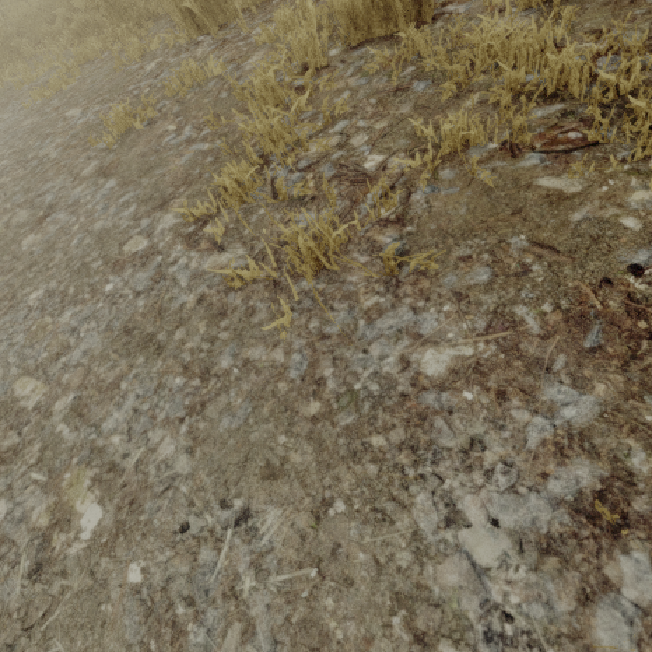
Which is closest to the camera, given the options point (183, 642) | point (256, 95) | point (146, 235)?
point (183, 642)

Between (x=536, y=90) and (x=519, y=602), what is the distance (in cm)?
165

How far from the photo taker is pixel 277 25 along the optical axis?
115 inches

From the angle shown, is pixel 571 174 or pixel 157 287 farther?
pixel 157 287

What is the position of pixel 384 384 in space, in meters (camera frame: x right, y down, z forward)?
(0.15, 0.14, 1.21)

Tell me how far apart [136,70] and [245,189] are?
279 cm

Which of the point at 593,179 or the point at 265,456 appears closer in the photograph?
the point at 265,456

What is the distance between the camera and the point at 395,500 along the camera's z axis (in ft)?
3.43

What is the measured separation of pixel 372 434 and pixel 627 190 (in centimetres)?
99

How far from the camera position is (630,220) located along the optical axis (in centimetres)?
122

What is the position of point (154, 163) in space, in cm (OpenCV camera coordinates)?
(-101, -96, 248)

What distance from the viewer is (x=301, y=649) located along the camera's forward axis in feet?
3.14

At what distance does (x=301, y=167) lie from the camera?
75.4 inches

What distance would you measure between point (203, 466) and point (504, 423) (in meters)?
0.78

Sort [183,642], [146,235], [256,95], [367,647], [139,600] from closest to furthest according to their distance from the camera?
1. [367,647]
2. [183,642]
3. [139,600]
4. [146,235]
5. [256,95]

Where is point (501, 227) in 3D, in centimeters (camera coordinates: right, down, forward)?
(53, -30, 135)

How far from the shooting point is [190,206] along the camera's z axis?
2057 mm

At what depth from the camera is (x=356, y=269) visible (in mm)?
1465

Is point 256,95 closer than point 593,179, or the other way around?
point 593,179

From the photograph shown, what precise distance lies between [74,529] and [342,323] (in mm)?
949

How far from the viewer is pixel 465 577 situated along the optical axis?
0.93 m

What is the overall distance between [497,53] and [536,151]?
26.2 inches

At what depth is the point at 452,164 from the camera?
1.58 m
